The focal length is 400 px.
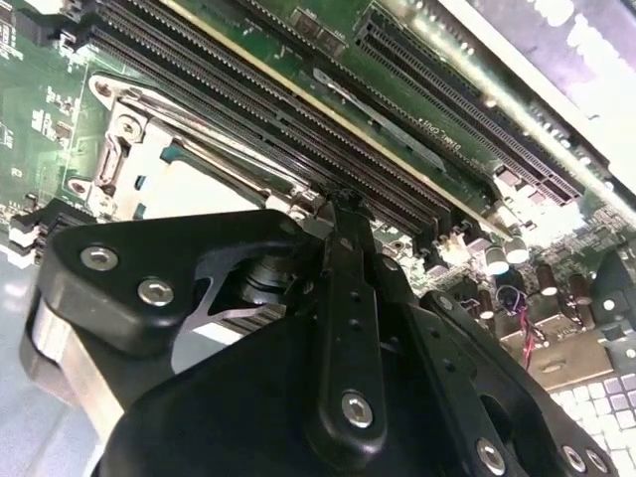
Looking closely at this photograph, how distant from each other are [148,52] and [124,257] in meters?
0.08

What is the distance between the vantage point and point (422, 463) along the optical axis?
0.07 m

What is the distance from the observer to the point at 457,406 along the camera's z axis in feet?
0.23

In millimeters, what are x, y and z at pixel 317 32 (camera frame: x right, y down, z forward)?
(0, -58, 111)

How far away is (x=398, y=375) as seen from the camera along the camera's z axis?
3.26 inches

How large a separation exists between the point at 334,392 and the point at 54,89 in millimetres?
142

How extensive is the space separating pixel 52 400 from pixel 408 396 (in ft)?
0.57

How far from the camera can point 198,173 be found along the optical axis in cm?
14.4

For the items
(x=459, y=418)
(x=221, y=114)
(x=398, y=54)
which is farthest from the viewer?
(x=221, y=114)

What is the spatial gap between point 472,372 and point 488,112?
7.2 cm

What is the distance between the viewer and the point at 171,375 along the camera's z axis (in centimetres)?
6.9

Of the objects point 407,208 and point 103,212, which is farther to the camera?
point 103,212

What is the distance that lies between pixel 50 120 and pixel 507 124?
0.16 meters

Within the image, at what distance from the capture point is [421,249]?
150mm

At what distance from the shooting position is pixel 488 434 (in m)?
0.07

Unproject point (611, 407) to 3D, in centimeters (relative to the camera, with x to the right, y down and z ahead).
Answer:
(11.2, 6.5, 14.8)

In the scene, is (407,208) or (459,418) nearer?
(459,418)

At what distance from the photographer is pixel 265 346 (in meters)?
0.07

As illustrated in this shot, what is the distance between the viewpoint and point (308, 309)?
95 millimetres

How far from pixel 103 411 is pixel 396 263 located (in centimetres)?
8.9

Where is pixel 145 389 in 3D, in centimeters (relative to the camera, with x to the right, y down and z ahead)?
(-2.8, 2.5, 6.4)

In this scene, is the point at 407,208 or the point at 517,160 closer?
the point at 517,160

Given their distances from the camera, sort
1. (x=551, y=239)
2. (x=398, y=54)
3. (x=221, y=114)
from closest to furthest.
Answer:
(x=398, y=54)
(x=221, y=114)
(x=551, y=239)
